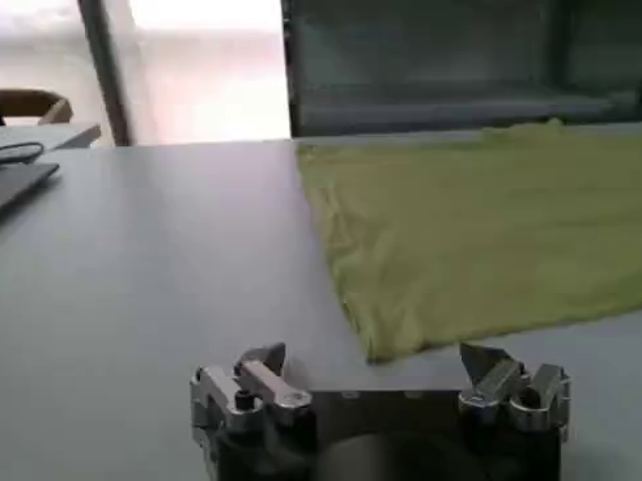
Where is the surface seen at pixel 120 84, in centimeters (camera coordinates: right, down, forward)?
(-75.8, -59.4, 168.8)

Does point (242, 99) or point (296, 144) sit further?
point (242, 99)

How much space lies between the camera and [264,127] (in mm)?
1753

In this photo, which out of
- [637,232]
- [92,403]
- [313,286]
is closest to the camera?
[92,403]

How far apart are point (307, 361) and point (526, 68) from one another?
5.345 ft

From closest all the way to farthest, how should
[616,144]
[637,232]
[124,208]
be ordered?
[637,232] < [124,208] < [616,144]

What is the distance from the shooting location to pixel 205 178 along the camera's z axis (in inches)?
19.94

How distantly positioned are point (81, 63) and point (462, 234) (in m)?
1.785

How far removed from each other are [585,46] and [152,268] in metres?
1.629

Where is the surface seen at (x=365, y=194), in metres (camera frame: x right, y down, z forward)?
(0.046, -0.047, 0.436)

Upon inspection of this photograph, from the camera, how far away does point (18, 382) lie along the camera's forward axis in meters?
0.226

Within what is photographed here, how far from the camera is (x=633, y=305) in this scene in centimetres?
25.0

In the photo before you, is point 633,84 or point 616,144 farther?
point 633,84

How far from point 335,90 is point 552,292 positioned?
1270 millimetres

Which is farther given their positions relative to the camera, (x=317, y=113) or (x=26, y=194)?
(x=317, y=113)

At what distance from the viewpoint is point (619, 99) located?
3.892ft

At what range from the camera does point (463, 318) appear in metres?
0.249

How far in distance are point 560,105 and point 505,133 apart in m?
0.727

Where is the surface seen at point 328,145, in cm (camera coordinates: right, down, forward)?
(1.2, -13.7, 62.6)

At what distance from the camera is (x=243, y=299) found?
28.3 cm

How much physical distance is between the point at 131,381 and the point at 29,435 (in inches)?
1.76

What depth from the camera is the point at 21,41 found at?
162.9cm

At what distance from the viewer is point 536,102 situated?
1197 millimetres
